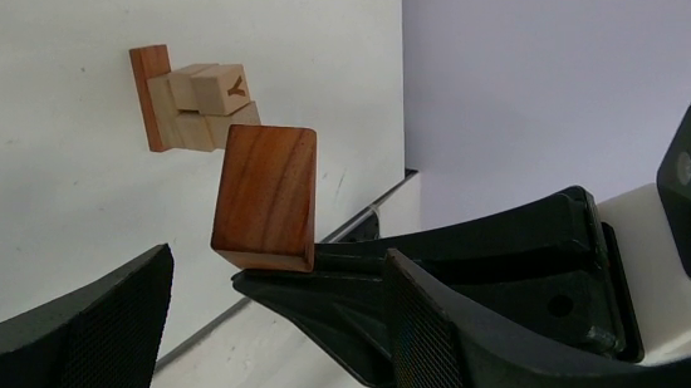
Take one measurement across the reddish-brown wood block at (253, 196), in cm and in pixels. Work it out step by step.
True span ≈ 3.1 cm
Opposite edges: (219, 195), (314, 200)
Span in pixels = √((314 − 219)² + (200 − 195)²) = 95 px
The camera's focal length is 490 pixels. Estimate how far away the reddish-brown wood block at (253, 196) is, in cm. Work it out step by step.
Distance = focal length × true span ÷ span in pixels = 490 × 3.1 ÷ 95 = 16.0 cm
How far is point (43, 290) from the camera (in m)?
0.375
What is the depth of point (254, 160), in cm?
16.0
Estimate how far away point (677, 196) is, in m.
0.154
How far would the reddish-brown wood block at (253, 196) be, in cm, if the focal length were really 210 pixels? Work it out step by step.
Distance = focal length × true span ÷ span in pixels = 210 × 3.1 ÷ 95 = 6.9 cm
